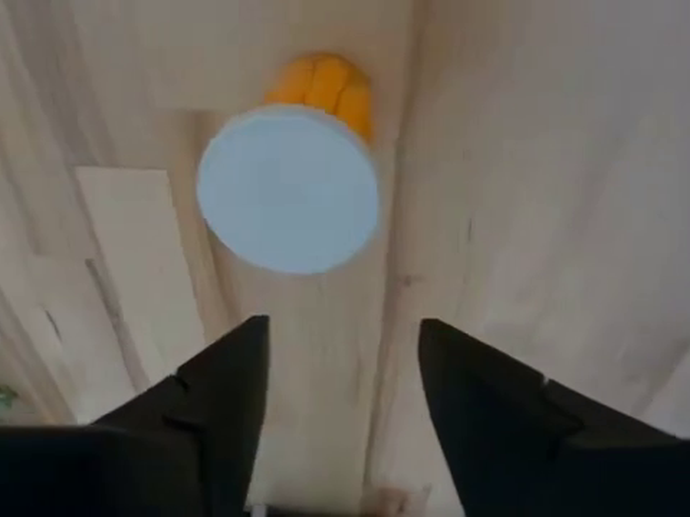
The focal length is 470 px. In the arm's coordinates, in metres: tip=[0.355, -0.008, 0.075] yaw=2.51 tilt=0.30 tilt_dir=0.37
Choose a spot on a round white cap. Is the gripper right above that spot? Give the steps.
Round white cap: pixel (289, 187)
Going straight down, the gripper lands at: (375, 187)
Offset right in the picture ≈ -0.017 m
Offset up in the picture ≈ 0.033 m
Picture right, in the arm's axes = (cos(yaw), sin(yaw)) = (cos(2.51), sin(2.51)) = (-0.807, 0.590)
Picture up, in the arm's axes = (-sin(yaw), cos(yaw)) = (-0.590, -0.807)
Move = offset right × picture right + offset up × picture up = -0.017 × (-0.807, 0.590) + 0.033 × (-0.590, -0.807) = (-0.006, -0.037) m
Target = tip + move = (0.355, -0.008) + (-0.006, -0.037) = (0.349, -0.045) m
Length of the move = √((-0.006)² + (-0.037)²) = 0.037 m
Lined up (within 0.02 m)? 0.037 ≥ 0.02, so no
